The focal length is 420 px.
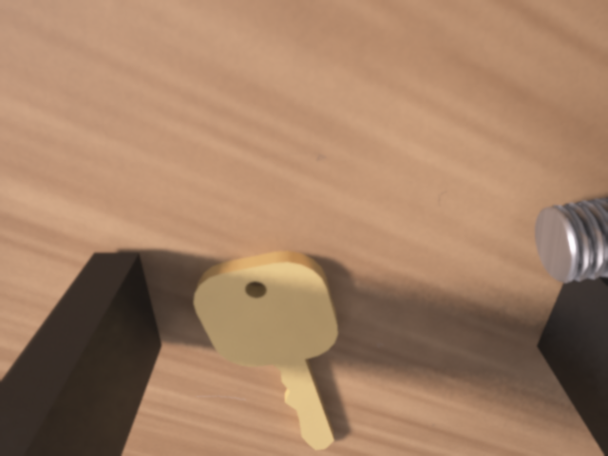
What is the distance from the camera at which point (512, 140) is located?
65mm

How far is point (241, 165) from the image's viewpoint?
2.64 inches

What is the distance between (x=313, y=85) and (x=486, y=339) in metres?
0.064

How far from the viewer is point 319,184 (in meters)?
0.069

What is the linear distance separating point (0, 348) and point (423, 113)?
9.6 cm

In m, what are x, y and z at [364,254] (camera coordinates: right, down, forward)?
(0.011, 0.005, 0.076)

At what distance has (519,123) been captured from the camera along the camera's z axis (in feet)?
0.208

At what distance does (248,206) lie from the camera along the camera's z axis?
0.233 ft

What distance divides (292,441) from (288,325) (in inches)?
1.76

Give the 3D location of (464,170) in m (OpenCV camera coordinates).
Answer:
(0.026, -0.009, 0.068)

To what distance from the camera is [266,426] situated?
0.104 m

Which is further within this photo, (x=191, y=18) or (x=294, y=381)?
(x=294, y=381)

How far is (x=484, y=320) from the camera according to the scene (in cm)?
8.5

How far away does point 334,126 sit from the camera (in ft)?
0.209
